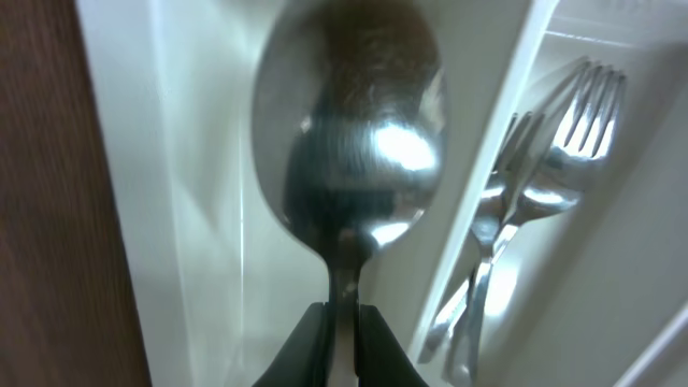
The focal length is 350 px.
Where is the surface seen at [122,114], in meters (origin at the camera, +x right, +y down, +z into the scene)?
(-0.067, -0.024, 0.105)

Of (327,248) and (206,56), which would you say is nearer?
(327,248)

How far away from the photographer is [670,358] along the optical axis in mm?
215

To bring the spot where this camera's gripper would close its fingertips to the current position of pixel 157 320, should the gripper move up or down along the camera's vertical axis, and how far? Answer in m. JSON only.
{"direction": "down", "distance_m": 0.021}

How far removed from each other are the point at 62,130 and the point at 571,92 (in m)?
0.225

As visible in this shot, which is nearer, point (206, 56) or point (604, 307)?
point (206, 56)

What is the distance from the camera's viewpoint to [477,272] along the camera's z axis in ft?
0.607

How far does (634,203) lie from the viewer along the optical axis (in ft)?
0.517

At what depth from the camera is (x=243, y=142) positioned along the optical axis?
158 millimetres

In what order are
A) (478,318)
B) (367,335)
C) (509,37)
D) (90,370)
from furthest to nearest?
(90,370) > (478,318) > (509,37) > (367,335)

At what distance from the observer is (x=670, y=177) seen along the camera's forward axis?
145 mm

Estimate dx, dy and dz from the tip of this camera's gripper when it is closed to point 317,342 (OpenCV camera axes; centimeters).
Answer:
(-0.5, -0.4, -2.4)

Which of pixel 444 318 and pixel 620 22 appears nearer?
pixel 620 22

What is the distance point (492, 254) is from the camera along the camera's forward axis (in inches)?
7.03

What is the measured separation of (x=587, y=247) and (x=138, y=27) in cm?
21.1

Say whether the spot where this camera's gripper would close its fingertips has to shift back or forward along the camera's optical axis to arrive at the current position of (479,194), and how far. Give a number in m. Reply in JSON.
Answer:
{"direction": "forward", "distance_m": 0.023}

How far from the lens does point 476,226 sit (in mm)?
171

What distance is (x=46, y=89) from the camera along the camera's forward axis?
150 millimetres

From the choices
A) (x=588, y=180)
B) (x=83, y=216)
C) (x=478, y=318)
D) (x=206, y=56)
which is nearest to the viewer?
(x=206, y=56)

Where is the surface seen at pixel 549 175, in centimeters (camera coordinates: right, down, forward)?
(9.1, -0.7, 15.1)

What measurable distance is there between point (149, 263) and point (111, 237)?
7.3cm

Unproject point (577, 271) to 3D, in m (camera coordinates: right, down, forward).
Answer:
(0.124, 0.042, 0.182)

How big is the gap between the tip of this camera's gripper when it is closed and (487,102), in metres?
0.077

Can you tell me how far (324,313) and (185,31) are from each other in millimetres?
92

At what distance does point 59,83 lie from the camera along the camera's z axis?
14.8cm

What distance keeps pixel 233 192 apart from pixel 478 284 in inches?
5.42

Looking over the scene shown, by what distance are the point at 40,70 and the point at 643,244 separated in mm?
273
